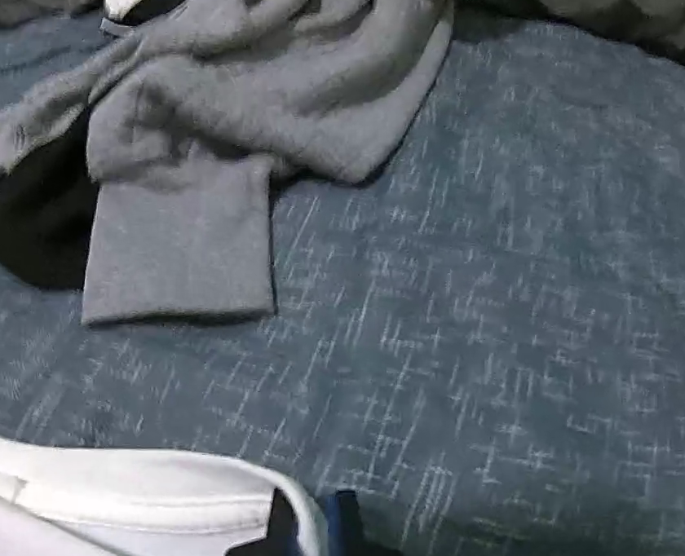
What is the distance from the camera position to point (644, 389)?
0.16m

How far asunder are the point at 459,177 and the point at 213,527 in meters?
0.18

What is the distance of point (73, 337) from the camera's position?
0.18 metres

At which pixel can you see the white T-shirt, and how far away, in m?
[3,552], 0.110 m

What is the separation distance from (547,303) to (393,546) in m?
0.11

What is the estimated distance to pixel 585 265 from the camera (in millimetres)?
197

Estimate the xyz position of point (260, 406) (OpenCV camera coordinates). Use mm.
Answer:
(-27, 41, 158)

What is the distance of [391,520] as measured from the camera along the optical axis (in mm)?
133

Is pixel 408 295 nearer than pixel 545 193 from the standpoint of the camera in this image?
Yes

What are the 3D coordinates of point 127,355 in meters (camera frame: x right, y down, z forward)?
(-0.079, 0.026, 0.171)

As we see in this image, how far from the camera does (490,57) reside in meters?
0.33

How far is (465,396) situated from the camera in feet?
0.52

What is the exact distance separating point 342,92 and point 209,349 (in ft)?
0.52

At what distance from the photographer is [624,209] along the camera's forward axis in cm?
22.2

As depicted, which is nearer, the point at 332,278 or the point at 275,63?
the point at 332,278

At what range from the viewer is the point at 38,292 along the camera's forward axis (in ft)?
0.63

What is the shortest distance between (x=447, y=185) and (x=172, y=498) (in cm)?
17.6

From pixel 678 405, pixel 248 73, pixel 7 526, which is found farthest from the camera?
pixel 248 73
